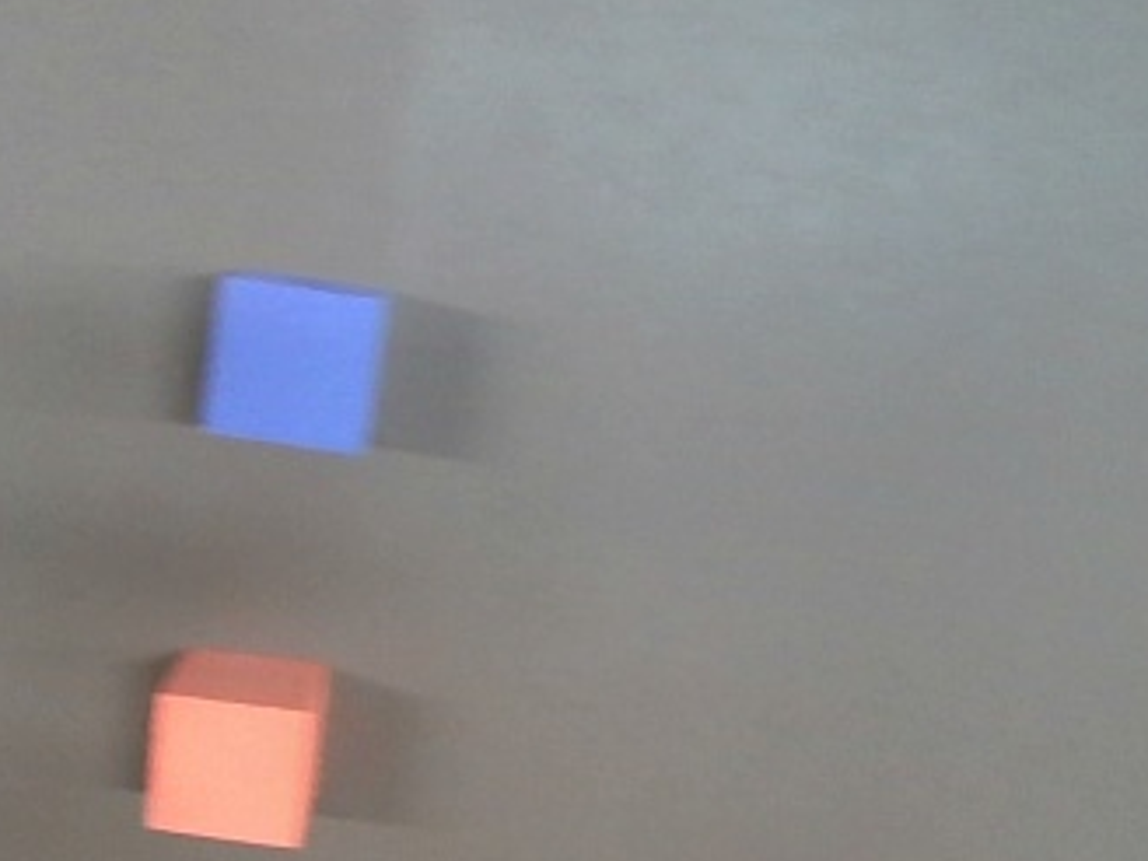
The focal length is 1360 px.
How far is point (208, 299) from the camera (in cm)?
56.7
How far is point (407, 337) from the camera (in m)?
0.565
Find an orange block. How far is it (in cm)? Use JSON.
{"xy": [239, 722], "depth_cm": 54.4}
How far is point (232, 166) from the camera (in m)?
0.553
